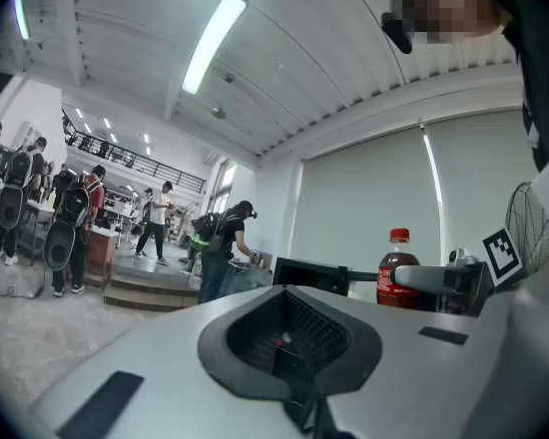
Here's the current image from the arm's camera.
Prompt: How far away from the viewer does the point at (248,78) sit? Report lengths in m.
Response: About 1.35 m.

Prompt: Of the point at (309,215) and the point at (383,238), which is a longer way from the camera?
Response: The point at (309,215).

Prompt: The point at (165,270) is how far from the point at (383,238)? Report lengths in m.
Response: About 3.11 m.

Prompt: What is the depth value of the point at (158,214)? Report lengths in m.
Response: About 2.52 m.

Prompt: Can you tell how far the point at (165,270) is from the camera? Report lengths in m.
Response: About 2.19 m.

Prompt: What's the camera depth reading for the point at (362,86)? Report lengths in m.
Response: About 1.14 m.

Prompt: So how far away from us is the point at (400,180) in this picture? Report lengths in m.
Response: About 1.17 m.

